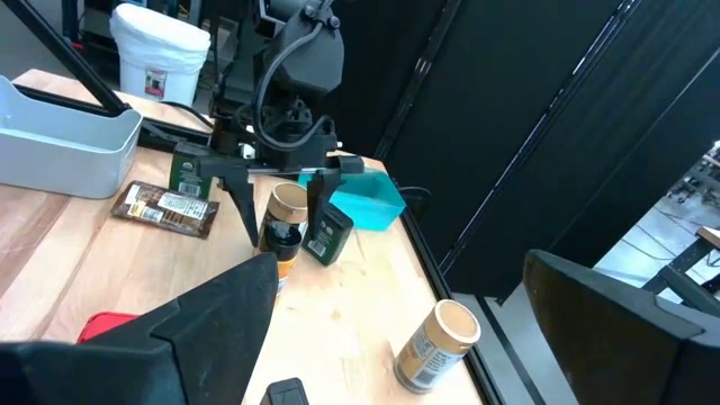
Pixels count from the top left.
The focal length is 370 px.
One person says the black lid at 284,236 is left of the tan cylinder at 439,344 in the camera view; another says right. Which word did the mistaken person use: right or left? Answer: Right
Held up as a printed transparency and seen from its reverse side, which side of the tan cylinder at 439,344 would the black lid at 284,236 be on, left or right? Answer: Right
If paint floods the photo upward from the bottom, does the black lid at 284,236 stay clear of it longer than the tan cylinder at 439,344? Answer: Yes
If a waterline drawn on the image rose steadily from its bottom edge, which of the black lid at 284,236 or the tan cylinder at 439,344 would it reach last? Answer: The black lid
